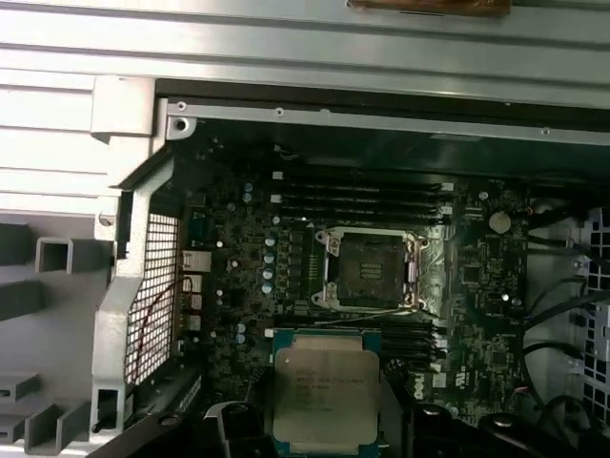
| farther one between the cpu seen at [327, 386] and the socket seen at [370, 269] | The socket. |
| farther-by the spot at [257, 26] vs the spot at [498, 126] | 6.7 inches. |
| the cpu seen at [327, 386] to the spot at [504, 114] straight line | 6.3 inches. |
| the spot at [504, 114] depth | 7.5 inches. |
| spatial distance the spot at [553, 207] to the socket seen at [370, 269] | 7.5 inches. |
